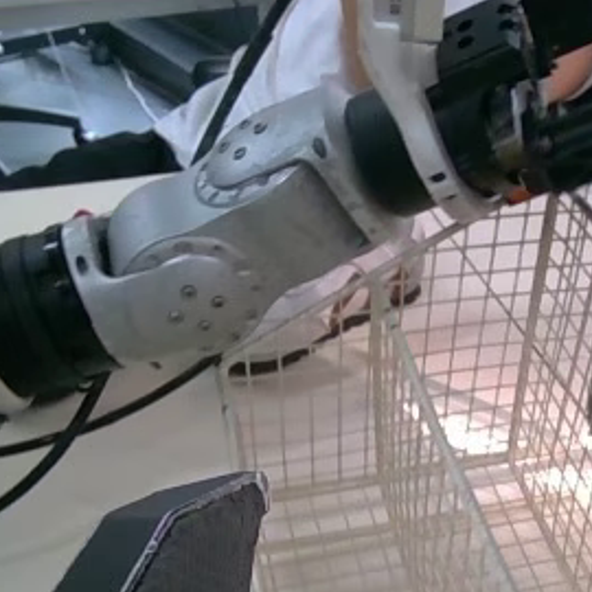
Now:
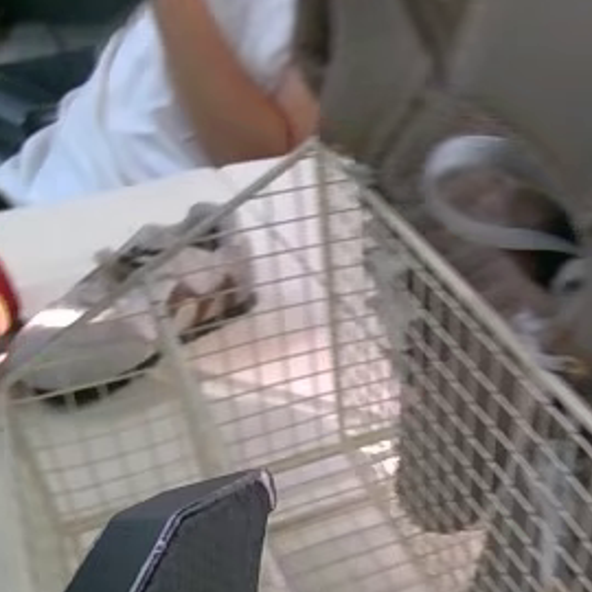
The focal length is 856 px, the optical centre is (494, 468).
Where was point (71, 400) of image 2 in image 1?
[248, 372]
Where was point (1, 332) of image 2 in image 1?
hidden
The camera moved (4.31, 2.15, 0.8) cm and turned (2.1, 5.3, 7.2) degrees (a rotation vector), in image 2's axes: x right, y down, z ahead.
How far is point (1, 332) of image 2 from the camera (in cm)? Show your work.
Same point in image 1: hidden, so can't triangulate
Estimated depth: about 49.9 cm
